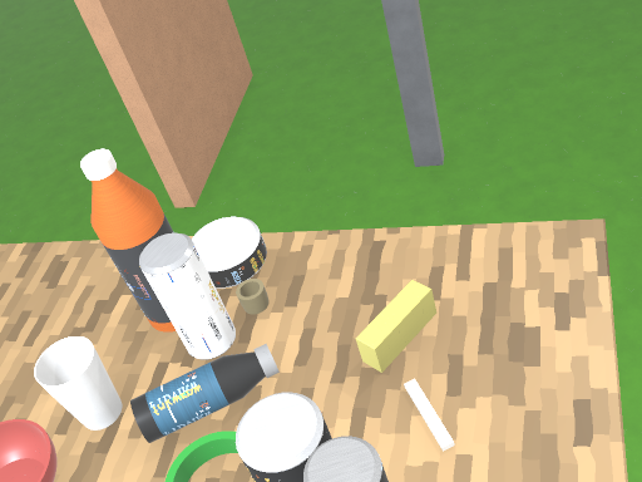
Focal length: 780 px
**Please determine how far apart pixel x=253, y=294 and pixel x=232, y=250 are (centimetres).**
5.4

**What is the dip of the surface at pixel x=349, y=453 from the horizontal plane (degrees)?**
0

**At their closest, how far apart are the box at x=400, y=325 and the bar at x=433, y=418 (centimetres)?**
2.7

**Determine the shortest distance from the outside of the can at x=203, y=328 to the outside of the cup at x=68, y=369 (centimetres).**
7.2

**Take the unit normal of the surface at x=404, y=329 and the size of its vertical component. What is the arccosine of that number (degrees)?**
89

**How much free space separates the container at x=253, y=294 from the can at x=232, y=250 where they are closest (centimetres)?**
2.1

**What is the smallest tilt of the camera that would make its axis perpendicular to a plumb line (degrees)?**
42

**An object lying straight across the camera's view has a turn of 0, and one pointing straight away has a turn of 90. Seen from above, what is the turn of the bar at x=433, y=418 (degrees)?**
69

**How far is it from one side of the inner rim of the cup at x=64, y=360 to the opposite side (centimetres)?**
5.5

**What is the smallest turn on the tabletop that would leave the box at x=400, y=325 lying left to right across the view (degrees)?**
47

